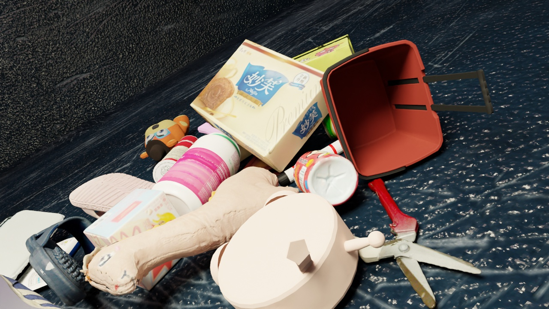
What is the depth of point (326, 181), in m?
0.466
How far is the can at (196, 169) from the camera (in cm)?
63.2
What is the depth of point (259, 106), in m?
0.602
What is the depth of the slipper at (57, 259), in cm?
54.3
